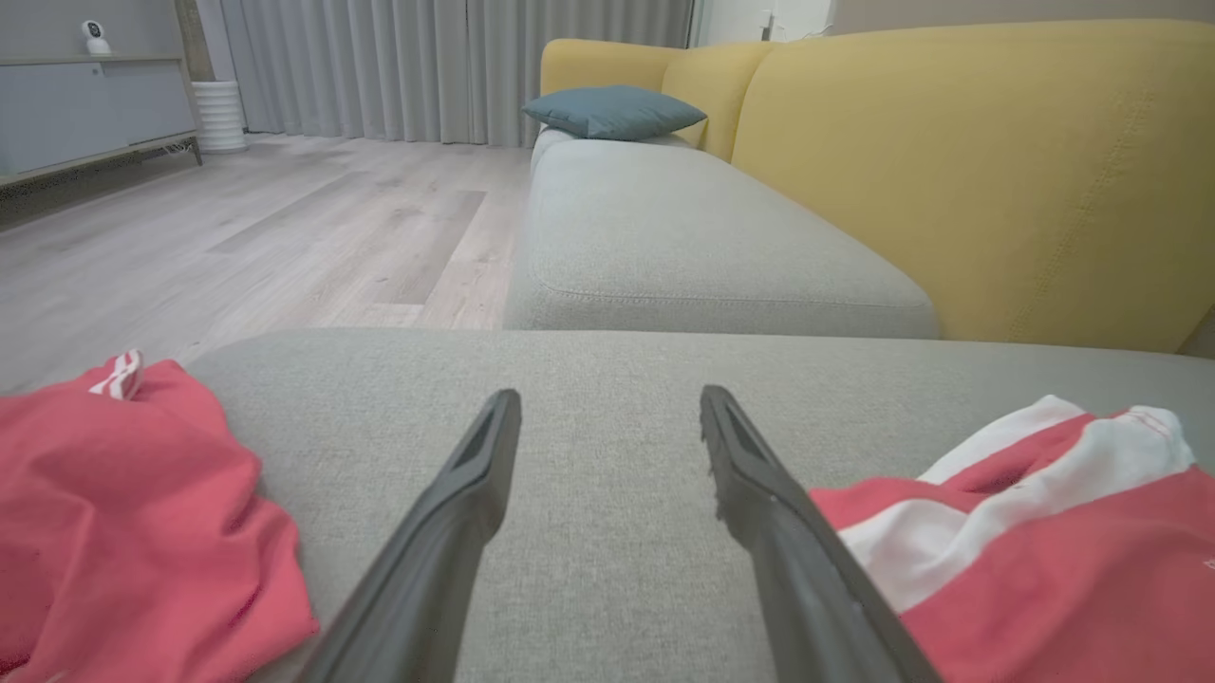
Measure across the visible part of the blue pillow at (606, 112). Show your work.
Physical size ~ 63.3 cm
Edge pixels: (524, 112), (702, 112)
Apparent size = 702 - 524 = 178 px
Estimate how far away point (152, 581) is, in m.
0.150
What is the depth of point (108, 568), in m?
0.143
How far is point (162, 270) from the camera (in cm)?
122.5
